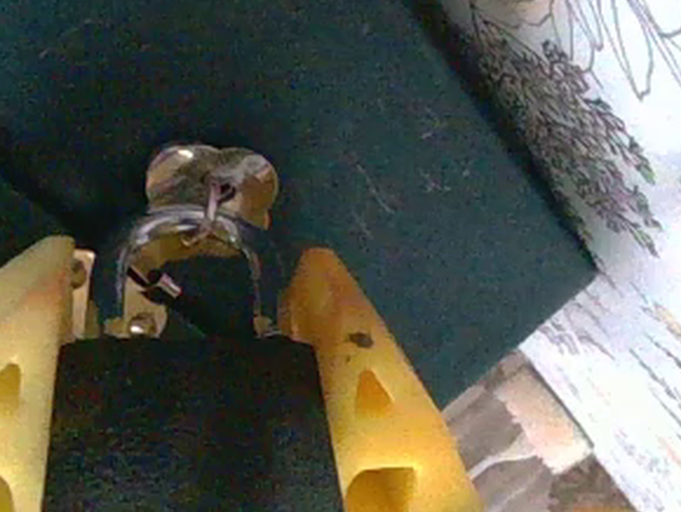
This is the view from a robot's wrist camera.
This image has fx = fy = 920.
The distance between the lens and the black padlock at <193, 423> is 103mm.
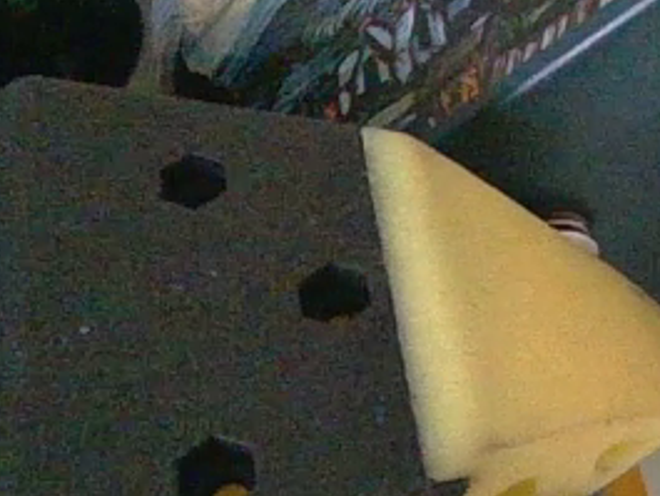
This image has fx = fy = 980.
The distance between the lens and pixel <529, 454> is 75mm.
